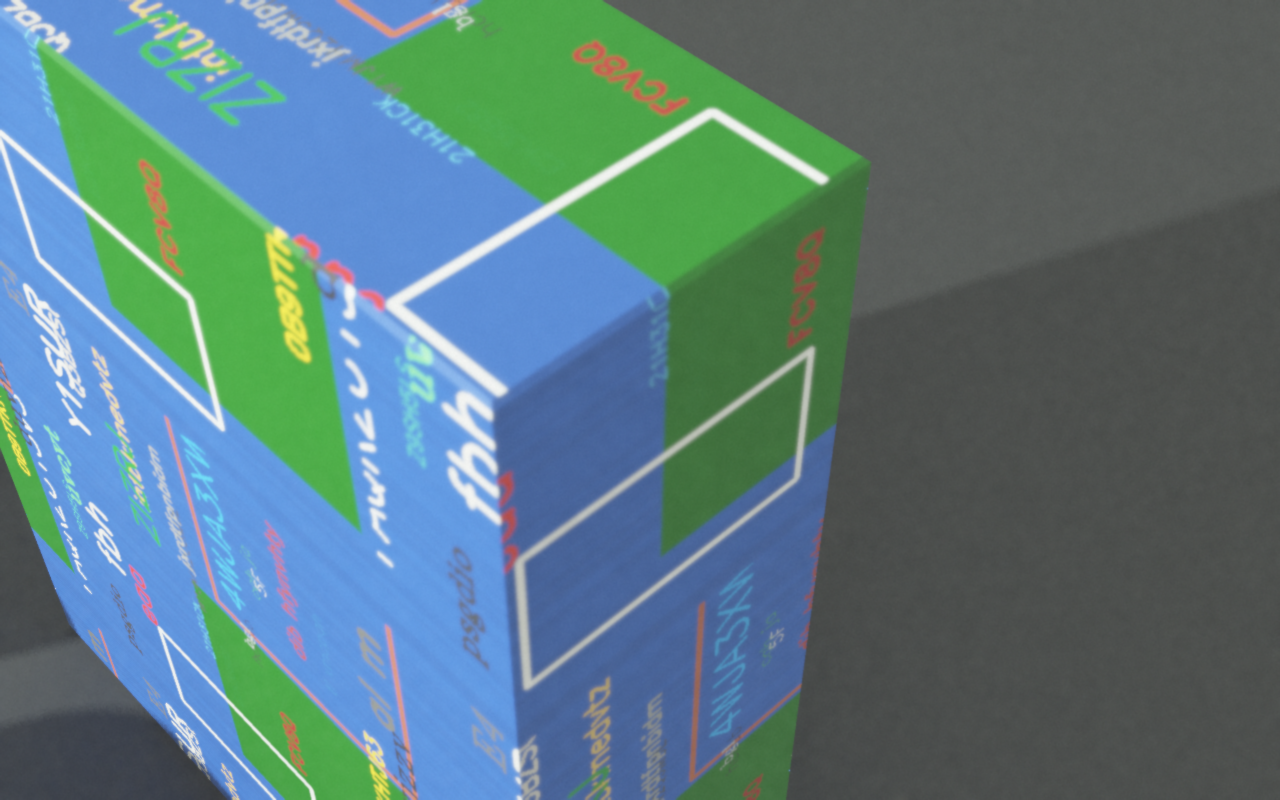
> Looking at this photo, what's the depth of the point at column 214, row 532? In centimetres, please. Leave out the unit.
27.3
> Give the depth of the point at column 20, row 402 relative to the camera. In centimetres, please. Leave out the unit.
32.6
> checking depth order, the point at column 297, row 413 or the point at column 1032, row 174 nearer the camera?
point at column 297, row 413
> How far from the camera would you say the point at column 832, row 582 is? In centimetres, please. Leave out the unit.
41.7
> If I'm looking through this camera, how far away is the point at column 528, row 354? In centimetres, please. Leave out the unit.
18.0
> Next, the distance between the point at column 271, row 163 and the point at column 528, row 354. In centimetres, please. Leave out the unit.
4.4
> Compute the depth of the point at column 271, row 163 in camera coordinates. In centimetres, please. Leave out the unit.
20.1
